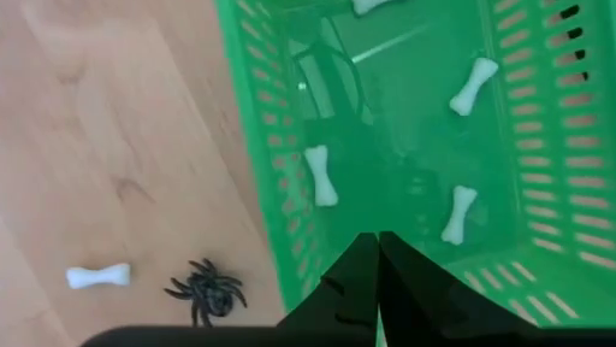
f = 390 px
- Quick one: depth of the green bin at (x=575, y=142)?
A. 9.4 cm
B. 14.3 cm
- B
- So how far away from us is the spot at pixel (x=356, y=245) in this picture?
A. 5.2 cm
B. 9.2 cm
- B
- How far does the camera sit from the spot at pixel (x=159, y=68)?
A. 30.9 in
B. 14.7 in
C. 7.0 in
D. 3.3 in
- C
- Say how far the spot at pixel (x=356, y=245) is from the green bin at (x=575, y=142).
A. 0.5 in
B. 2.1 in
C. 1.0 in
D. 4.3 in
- D
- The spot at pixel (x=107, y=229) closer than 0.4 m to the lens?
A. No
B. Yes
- B
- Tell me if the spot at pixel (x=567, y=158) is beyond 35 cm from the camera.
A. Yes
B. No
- B
